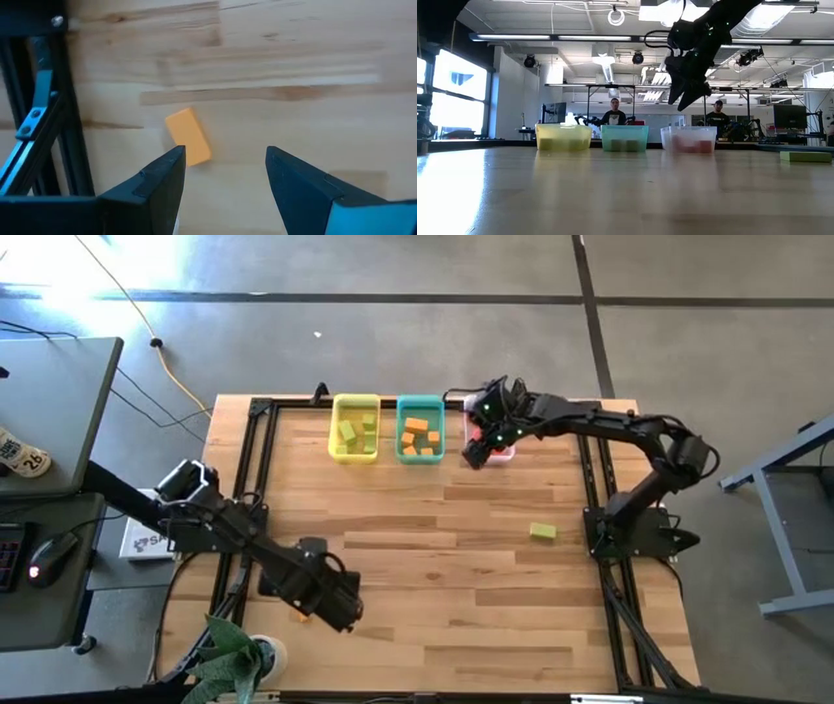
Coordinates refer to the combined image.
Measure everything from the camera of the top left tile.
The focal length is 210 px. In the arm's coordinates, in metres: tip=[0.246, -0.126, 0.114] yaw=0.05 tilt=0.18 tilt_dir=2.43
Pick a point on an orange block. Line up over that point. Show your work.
Orange block: at (189, 135)
Going straight down, the gripper lands at: (234, 111)
Error right in the picture: about -0.050 m
Error up in the picture: about -0.029 m
Picture right, in the arm's axes = (cos(yaw), sin(yaw)) = (cos(0.05), sin(0.05)) = (0.999, 0.050)
Picture up, in the arm's axes = (-sin(yaw), cos(yaw)) = (-0.050, 0.999)
Move = error right * picture right + error up * picture up = -0.050 * (0.999, 0.050) + (-0.029) * (-0.050, 0.999) = (-0.049, -0.031) m
New position = tip + move = (0.246, -0.126) + (-0.049, -0.031) = (0.197, -0.157) m
Distance to move = sqrt((-0.049)^2 + (-0.031)^2) = 0.058 m
Already lined up (within 0.02 m)? 0.058 >= 0.02, so no
